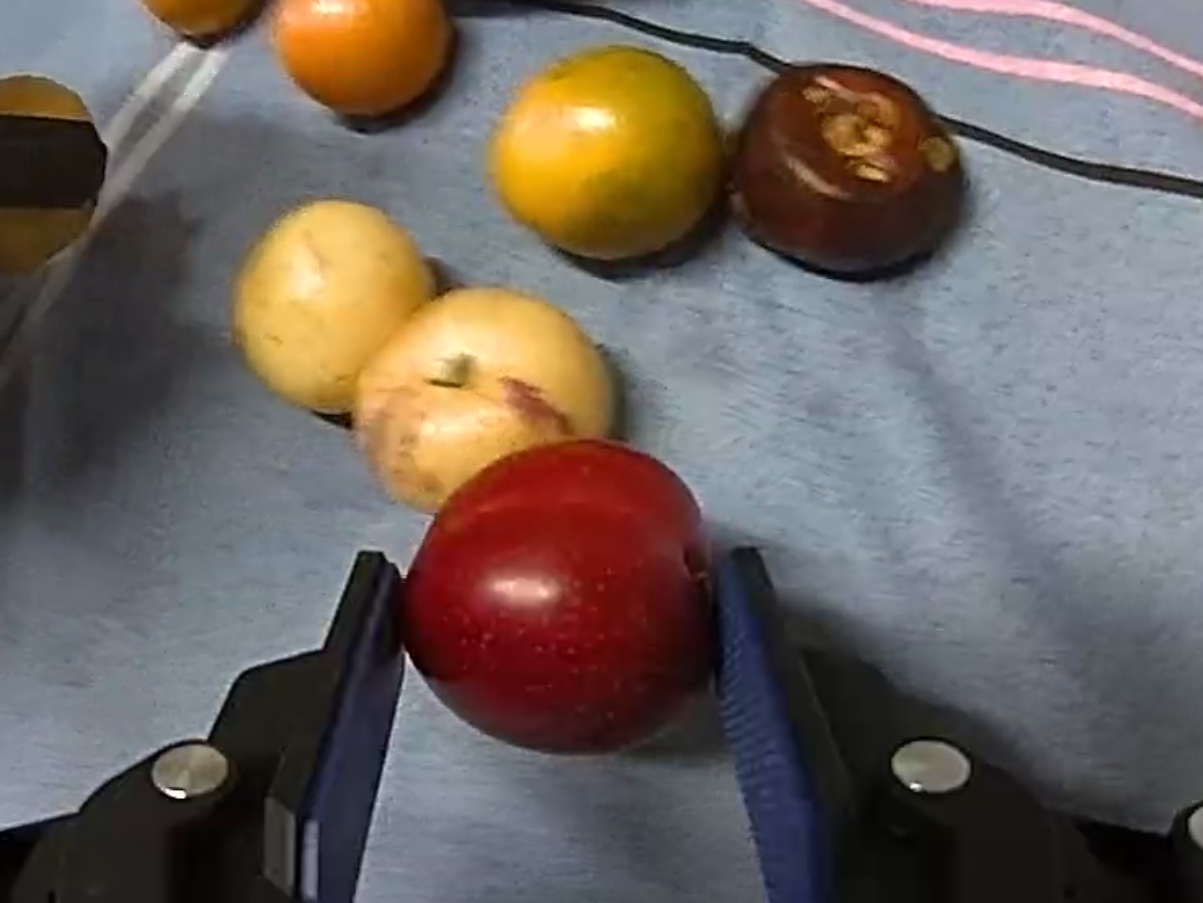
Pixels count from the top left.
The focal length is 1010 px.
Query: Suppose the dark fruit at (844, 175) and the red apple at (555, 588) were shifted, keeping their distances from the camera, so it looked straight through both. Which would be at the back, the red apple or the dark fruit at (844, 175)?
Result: the dark fruit
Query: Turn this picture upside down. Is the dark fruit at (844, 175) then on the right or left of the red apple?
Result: left
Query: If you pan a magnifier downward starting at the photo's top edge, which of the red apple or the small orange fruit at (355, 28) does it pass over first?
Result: the small orange fruit
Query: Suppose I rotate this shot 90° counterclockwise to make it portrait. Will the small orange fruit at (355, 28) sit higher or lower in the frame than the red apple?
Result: lower
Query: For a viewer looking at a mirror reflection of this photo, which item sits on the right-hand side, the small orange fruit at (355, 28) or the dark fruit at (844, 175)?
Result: the small orange fruit
